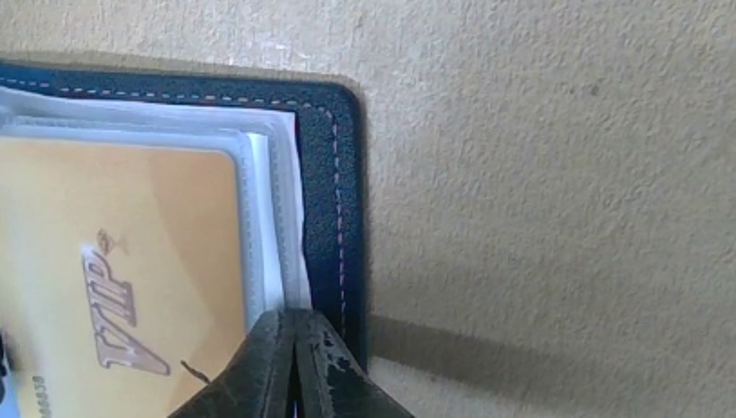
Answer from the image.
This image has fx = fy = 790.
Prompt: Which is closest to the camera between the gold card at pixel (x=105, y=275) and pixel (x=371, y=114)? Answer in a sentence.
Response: Between the gold card at pixel (x=105, y=275) and pixel (x=371, y=114), the one more in the foreground is pixel (x=371, y=114).

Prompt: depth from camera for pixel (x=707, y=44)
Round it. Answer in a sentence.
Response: Relative to the camera, pixel (x=707, y=44) sits at a depth of 11 cm.

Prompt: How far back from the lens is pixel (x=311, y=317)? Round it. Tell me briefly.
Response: Pixel (x=311, y=317) has a depth from the camera of 13 cm.

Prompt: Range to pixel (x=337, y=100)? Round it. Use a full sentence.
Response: The distance between the camera and pixel (x=337, y=100) comes out to 13 cm.

